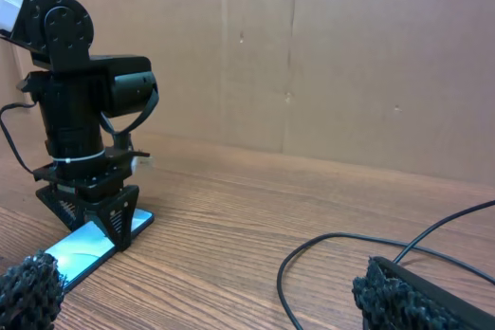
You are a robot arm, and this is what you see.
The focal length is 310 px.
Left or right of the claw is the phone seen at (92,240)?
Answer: left
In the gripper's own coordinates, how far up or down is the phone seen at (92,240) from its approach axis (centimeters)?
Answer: down: 18cm
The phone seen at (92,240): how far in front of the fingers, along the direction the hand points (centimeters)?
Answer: 23cm
